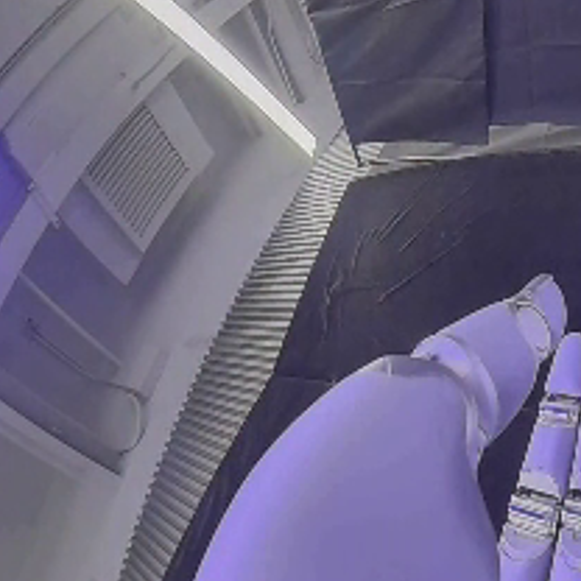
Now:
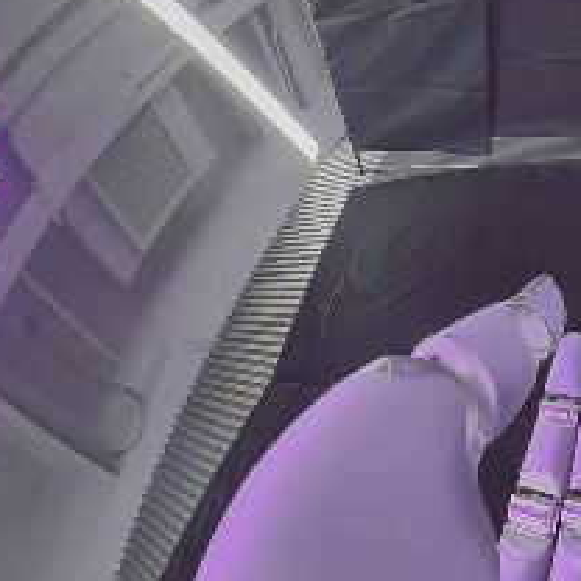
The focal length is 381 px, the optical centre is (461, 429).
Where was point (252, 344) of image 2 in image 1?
[252, 340]
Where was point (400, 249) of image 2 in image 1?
[400, 240]
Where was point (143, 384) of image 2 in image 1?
[144, 383]
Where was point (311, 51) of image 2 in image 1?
[306, 45]
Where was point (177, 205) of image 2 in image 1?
[175, 203]
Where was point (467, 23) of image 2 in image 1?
[463, 12]
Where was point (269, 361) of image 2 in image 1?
[269, 356]
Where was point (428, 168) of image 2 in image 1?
[426, 160]
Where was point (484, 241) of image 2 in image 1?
[484, 230]
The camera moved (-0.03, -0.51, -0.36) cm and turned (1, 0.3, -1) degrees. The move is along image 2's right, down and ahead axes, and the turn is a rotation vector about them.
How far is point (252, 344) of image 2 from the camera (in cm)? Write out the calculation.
In image 1: (252, 340)
Lens distortion: too large to triangulate
Depth ≈ 126.6 cm
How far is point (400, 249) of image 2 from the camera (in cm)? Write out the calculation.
In image 1: (400, 240)
Lens distortion: too large to triangulate
Depth ≈ 116.4 cm
